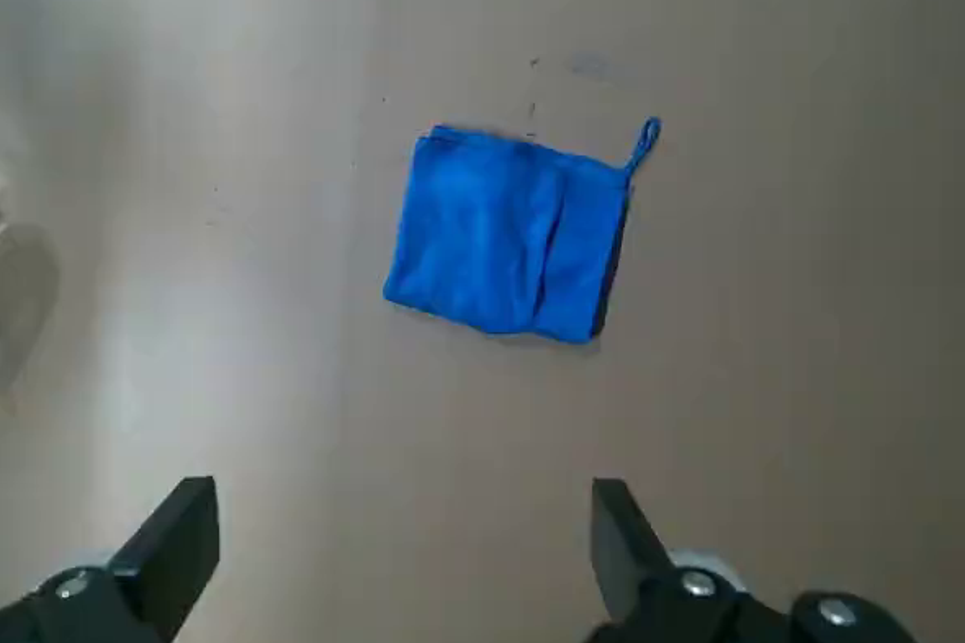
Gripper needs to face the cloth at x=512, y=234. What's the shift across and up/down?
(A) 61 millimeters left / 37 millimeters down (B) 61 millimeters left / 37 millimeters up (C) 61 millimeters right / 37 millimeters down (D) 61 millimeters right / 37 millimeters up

D

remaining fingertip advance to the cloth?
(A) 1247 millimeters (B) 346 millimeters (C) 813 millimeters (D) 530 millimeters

B

